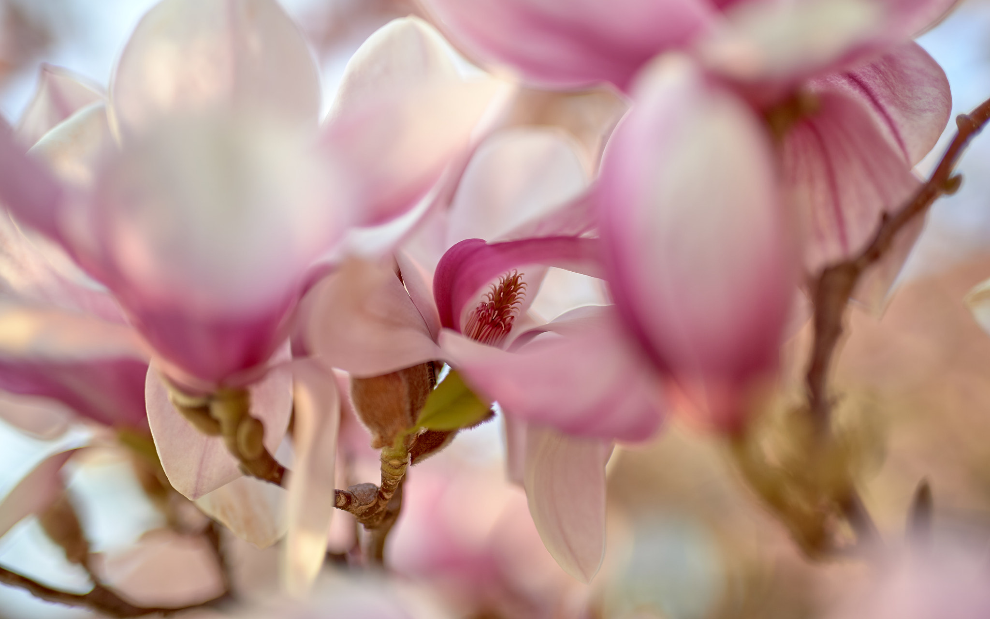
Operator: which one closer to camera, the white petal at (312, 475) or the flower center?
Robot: It's the white petal.
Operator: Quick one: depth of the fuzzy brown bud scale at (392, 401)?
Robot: 0.244 meters from the camera.
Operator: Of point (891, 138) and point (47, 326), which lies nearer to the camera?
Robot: The nearer one is point (47, 326).
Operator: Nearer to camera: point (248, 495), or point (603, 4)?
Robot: Closer: point (603, 4)
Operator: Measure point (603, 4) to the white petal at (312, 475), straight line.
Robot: Roughly 0.110 meters in a straight line.
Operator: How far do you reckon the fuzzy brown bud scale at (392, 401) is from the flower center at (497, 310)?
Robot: Estimated: 0.038 meters.
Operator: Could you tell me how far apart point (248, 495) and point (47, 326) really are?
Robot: They're about 0.087 meters apart.
